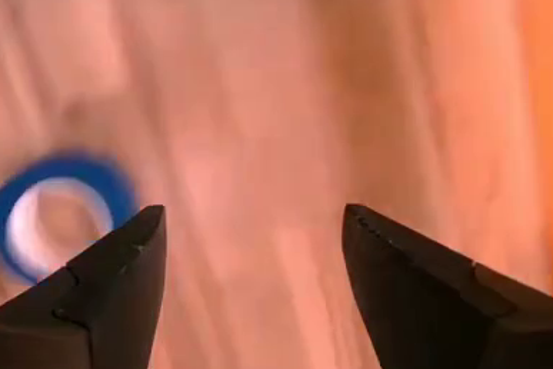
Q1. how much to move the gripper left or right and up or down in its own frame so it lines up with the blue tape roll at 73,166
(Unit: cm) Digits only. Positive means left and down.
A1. [7.8, 3.2]

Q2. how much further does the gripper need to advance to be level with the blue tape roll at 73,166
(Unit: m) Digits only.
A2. 0.108

